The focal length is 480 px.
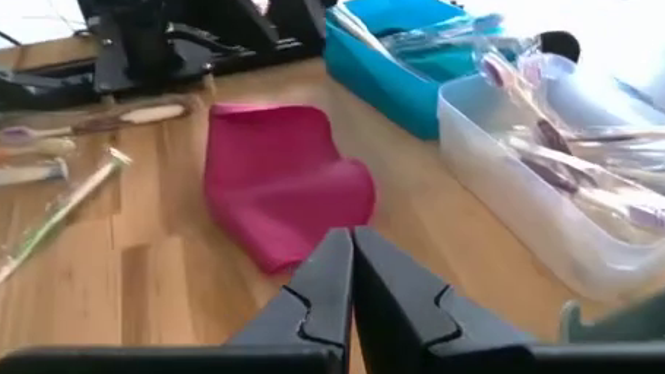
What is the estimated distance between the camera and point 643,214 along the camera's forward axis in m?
0.267

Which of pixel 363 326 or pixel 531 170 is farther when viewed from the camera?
pixel 531 170

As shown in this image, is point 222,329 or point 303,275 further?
point 222,329

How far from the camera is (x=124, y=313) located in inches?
12.24

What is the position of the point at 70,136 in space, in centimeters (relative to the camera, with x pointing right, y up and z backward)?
(-25.3, 4.8, -44.2)

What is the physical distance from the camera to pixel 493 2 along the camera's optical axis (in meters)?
2.530

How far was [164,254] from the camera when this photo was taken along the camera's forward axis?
34.5cm

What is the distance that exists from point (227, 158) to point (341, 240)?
0.986 ft

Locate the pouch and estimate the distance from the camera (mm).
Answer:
(282, 186), 361 mm

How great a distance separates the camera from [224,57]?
51.7cm

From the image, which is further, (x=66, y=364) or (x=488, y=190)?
(x=488, y=190)

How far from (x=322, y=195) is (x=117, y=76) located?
0.283m

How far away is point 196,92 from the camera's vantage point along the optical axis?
1.614 ft

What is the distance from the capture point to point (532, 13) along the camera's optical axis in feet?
7.912

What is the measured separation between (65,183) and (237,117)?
16.0 cm

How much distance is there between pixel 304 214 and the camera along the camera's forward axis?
1.131ft

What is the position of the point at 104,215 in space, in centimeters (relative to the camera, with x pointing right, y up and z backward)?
(-18.3, -2.3, -37.3)

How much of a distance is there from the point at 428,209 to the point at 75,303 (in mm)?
262
